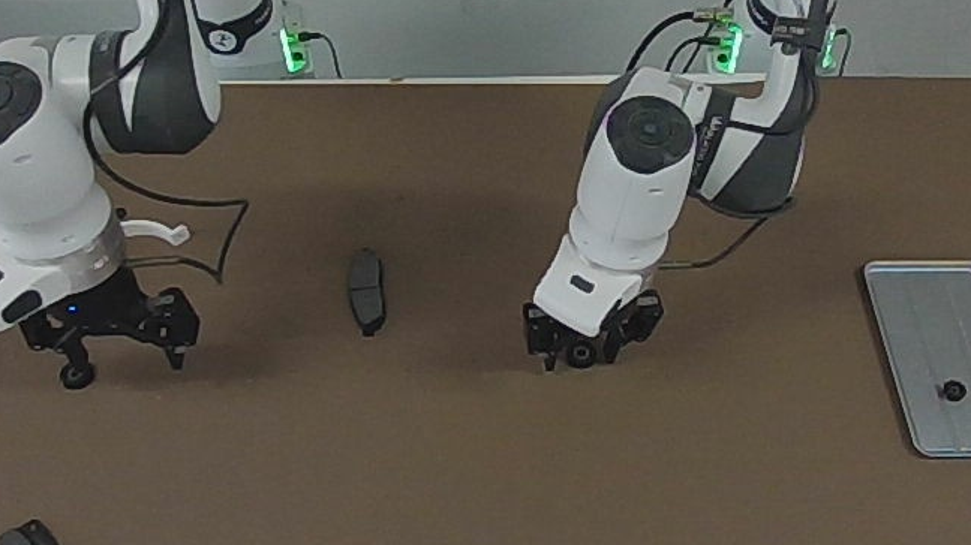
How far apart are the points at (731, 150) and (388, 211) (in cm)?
48.2
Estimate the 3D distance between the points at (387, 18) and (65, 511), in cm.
130.9
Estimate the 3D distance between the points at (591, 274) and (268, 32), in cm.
75.2
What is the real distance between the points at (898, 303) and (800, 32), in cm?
40.8
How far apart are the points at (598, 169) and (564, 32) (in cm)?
134.1
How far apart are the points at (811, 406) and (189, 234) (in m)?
0.727
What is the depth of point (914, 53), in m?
2.091
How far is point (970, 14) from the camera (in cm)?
200.5
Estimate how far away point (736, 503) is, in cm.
90.3
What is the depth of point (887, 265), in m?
1.069
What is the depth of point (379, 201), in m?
1.122
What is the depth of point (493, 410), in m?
0.959
